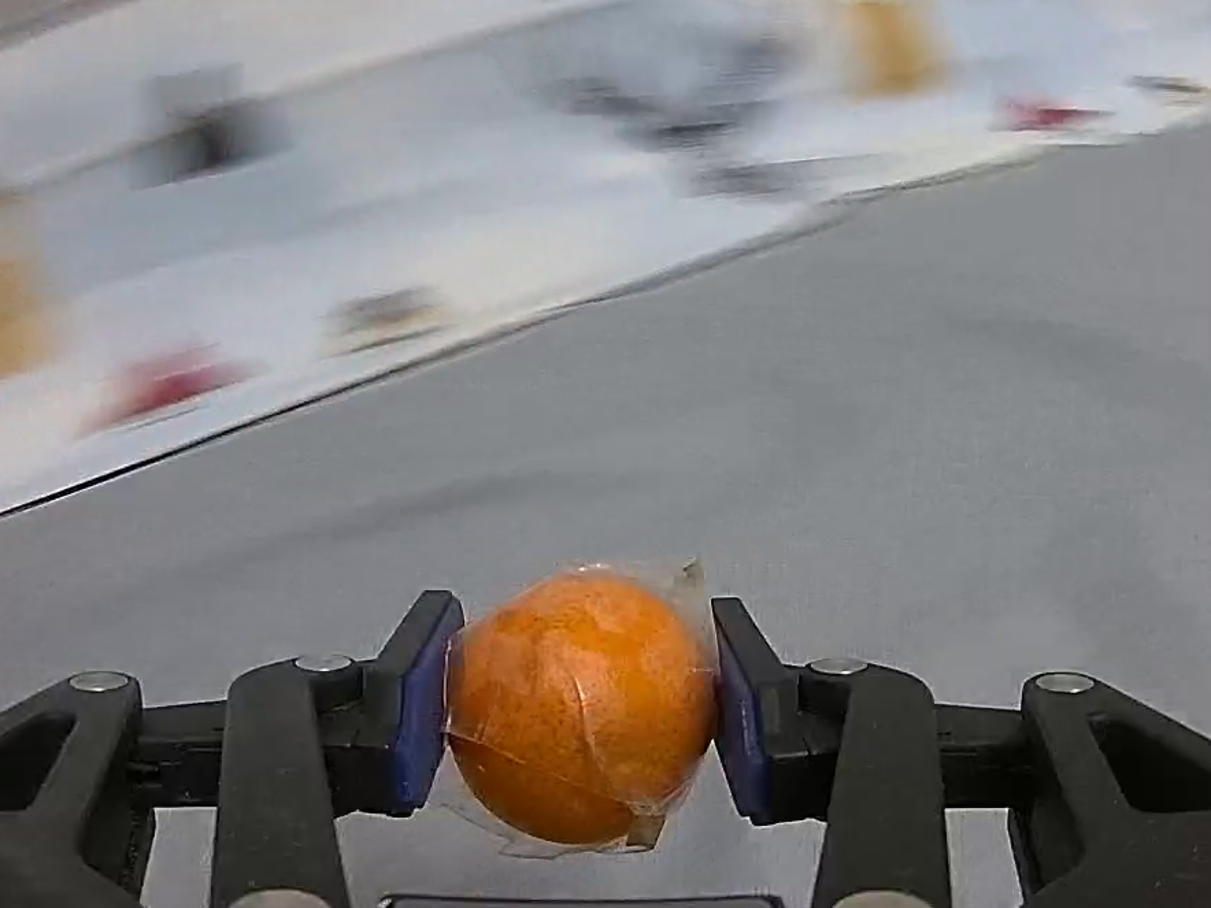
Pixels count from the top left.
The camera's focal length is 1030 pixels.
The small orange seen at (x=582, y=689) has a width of 3.2 cm.
